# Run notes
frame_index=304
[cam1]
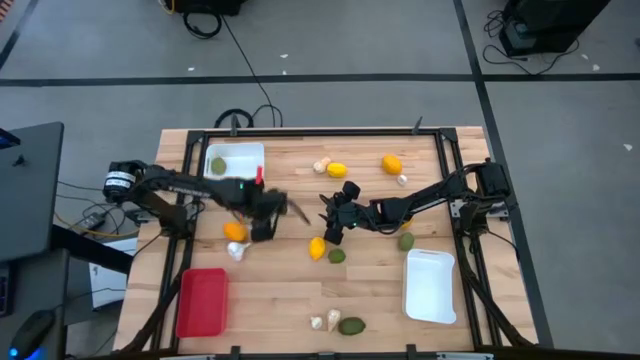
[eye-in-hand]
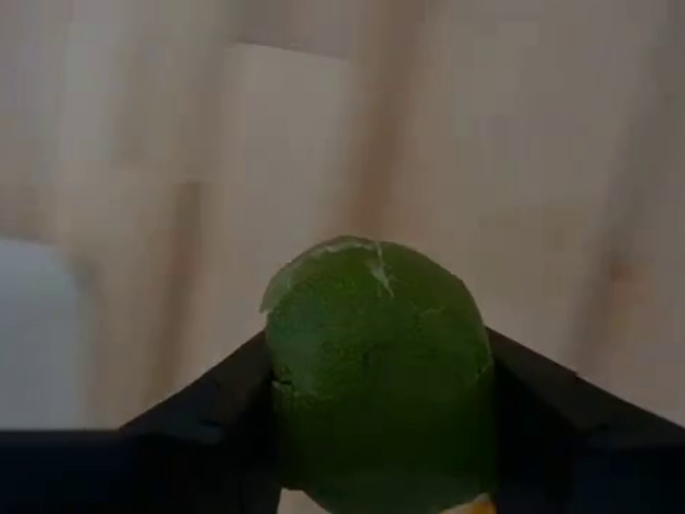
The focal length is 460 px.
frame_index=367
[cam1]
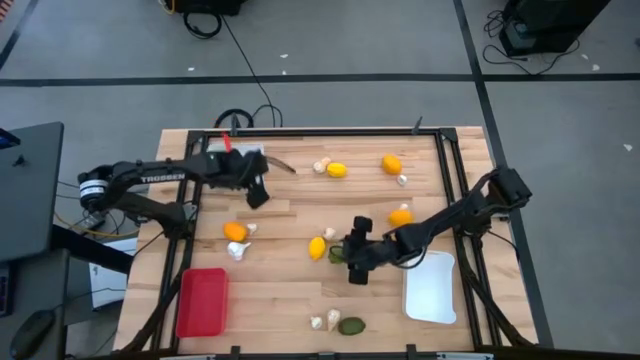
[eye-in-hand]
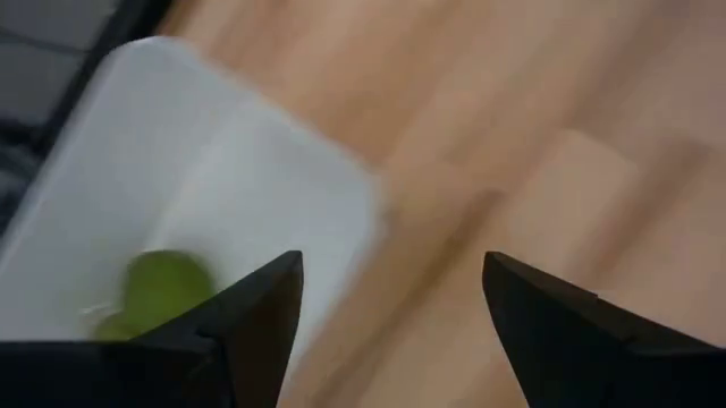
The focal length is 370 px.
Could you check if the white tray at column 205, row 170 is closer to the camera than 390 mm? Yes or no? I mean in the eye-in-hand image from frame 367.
Yes.
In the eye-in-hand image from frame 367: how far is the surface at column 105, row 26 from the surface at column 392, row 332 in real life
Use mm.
About 264 mm.
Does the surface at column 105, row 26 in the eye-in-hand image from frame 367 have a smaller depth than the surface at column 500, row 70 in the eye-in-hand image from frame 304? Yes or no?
No.
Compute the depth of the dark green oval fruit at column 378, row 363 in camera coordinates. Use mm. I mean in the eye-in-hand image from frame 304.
About 74 mm.
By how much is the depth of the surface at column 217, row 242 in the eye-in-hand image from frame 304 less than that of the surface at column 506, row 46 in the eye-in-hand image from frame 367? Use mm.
31 mm.
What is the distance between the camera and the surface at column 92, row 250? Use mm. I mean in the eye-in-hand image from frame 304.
About 184 mm.
